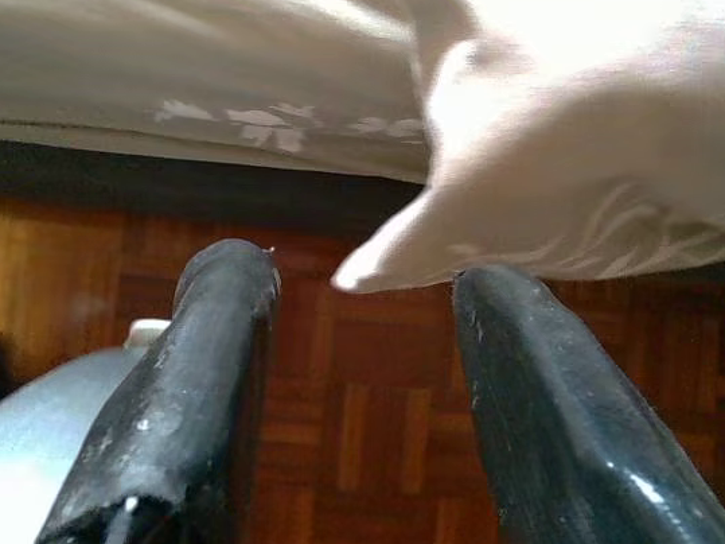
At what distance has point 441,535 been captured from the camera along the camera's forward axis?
0.771 metres

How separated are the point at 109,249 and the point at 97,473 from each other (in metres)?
0.656

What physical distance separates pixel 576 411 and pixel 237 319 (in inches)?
1.65

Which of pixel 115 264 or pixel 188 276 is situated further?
pixel 115 264

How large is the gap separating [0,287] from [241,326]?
709 mm

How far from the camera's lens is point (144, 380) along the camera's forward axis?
0.060m

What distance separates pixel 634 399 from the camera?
64 mm

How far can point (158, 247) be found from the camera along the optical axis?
0.648 meters

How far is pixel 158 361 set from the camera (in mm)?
61

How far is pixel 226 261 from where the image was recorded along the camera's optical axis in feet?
0.281

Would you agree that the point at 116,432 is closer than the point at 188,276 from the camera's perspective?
Yes

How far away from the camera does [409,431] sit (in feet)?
2.434

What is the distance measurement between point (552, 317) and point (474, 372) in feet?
0.072

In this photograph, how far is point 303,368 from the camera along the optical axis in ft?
2.328

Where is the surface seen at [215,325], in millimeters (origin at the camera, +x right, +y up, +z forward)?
(-19, -7, 67)

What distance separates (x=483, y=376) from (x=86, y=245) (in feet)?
2.163

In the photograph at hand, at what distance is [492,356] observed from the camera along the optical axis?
0.273 ft

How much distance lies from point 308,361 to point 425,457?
0.211 metres

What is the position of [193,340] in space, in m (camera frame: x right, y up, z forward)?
(-0.020, -0.008, 0.064)

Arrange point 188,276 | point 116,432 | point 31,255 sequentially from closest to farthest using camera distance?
1. point 116,432
2. point 188,276
3. point 31,255

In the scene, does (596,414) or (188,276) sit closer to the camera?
(596,414)

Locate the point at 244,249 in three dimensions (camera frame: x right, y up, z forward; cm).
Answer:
(-2.1, 0.4, 9.3)

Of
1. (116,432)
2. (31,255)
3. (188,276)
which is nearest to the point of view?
(116,432)
